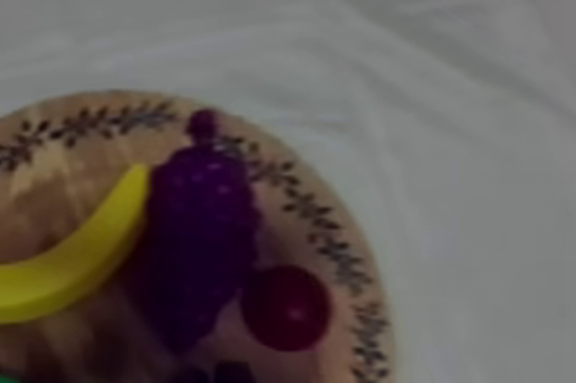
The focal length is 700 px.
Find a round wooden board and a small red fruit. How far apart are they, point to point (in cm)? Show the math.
Round wooden board: pixel (15, 186), depth ≈ 39.2 cm
Small red fruit: pixel (285, 299), depth ≈ 36.7 cm
Offset in the image plane ≈ 16.6 cm
Depth offset = 39.2 − 36.7 = 2.5 cm
Total distance = √(offset in the image plane² + depth offset²) = √(16.6² + 2.5²) = 16.8 cm
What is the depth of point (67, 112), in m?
0.408
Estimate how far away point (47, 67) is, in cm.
42.1
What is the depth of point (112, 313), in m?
0.387
